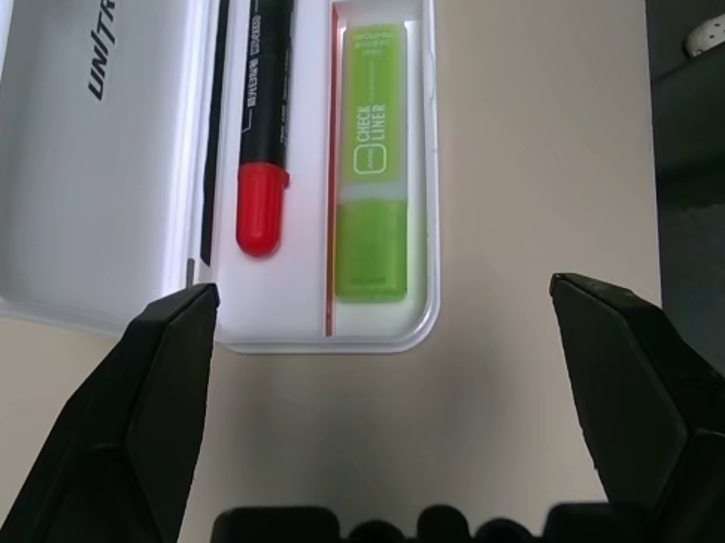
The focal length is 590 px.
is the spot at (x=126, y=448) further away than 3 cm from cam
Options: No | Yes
Yes
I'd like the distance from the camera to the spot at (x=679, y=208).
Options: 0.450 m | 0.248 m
0.450 m
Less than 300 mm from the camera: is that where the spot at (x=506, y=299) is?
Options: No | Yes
Yes
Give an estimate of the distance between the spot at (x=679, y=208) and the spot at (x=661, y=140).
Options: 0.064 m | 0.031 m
0.064 m
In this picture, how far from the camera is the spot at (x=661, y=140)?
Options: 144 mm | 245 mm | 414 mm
414 mm
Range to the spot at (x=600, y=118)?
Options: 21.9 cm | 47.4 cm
21.9 cm
